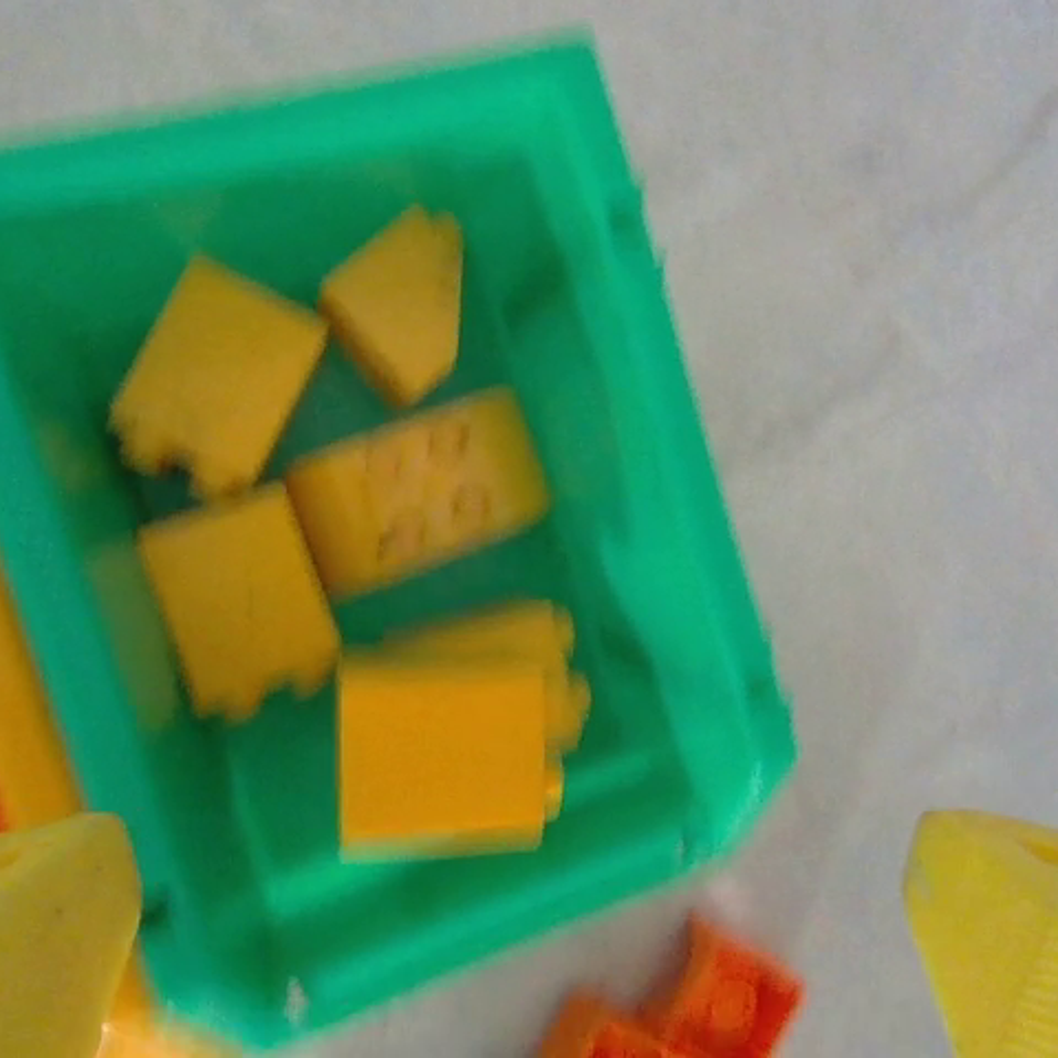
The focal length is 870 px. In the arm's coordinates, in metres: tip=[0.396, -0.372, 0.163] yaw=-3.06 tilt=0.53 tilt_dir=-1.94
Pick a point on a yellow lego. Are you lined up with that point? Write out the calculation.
Yellow lego: pixel (223, 369)
Where the gripper would land: (422, 729)
Error right in the picture ≈ -0.037 m
Error up in the picture ≈ 0.071 m
Picture right, in the arm's axes = (cos(yaw), sin(yaw)) = (cos(-3.06), sin(-3.06)) = (-0.997, -0.082)
Picture up, in the arm's axes = (-sin(yaw), cos(yaw)) = (0.082, -0.997)
Move = error right × picture right + error up × picture up = -0.037 × (-0.997, -0.082) + 0.071 × (0.082, -0.997) = (0.043, -0.068) m
Goal = tip + move = (0.396, -0.372) + (0.043, -0.068) = (0.439, -0.440) m
Distance to move = √(0.043² + (-0.068)²) = 0.080 m
Lined up (within 0.02 m)? 0.080 ≥ 0.02, so no
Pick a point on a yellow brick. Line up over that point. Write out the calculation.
Yellow brick: pixel (389, 303)
Where the gripper would land: (422, 729)
Error right in the picture ≈ -0.003 m
Error up in the picture ≈ 0.089 m
Picture right, in the arm's axes = (cos(yaw), sin(yaw)) = (cos(-3.06), sin(-3.06)) = (-0.997, -0.082)
Picture up, in the arm's axes = (-sin(yaw), cos(yaw)) = (0.082, -0.997)
Move = error right × picture right + error up × picture up = -0.003 × (-0.997, -0.082) + 0.089 × (0.082, -0.997) = (0.010, -0.088) m
Goal = tip + move = (0.396, -0.372) + (0.010, -0.088) = (0.406, -0.460) m
Distance to move = √(0.010² + (-0.088)²) = 0.089 m
Lined up already (within 0.02 m)? 0.089 ≥ 0.02, so no
